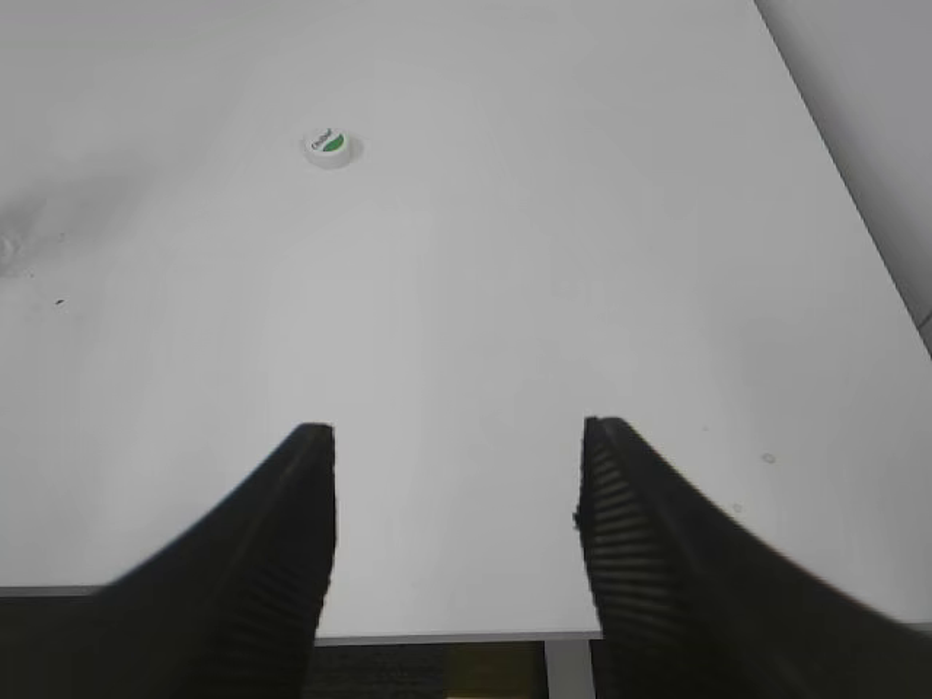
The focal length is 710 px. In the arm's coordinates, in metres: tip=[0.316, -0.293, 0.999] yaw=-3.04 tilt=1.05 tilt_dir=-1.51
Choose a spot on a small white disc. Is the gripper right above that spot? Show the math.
Small white disc: at (331, 146)
Going straight down, the gripper lands at: (413, 696)
Offset right in the picture ≈ -0.067 m
Offset up in the picture ≈ 0.340 m
Picture right, in the arm's axes = (cos(yaw), sin(yaw)) = (cos(-3.04), sin(-3.04)) = (-0.995, -0.101)
Picture up, in the arm's axes = (-sin(yaw), cos(yaw)) = (0.101, -0.995)
Move = offset right · picture right + offset up · picture up = -0.067 · (-0.995, -0.101) + 0.340 · (0.101, -0.995) = (0.101, -0.332) m
Target = tip + move = (0.316, -0.293) + (0.101, -0.332) = (0.417, -0.625) m
Length of the move = √(0.101² + (-0.332)²) = 0.347 m
Lined up (within 0.02 m)? 0.347 ≥ 0.02, so no
